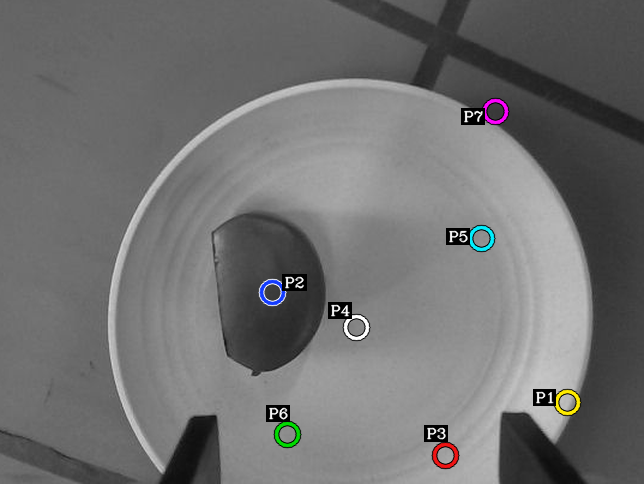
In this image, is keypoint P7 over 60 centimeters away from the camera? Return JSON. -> {"value": false}
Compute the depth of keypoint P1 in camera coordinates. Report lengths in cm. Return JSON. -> {"value_cm": 24}
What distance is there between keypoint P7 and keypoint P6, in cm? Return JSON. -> {"value_cm": 17}
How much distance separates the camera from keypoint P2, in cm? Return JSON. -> {"value_cm": 22}
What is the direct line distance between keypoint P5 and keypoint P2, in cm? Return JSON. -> {"value_cm": 10}
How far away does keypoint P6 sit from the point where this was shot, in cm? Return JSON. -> {"value_cm": 25}
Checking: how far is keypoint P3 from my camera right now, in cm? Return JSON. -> {"value_cm": 26}
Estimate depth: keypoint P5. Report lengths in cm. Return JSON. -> {"value_cm": 25}
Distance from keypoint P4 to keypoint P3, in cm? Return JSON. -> {"value_cm": 7}
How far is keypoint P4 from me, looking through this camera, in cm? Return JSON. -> {"value_cm": 25}
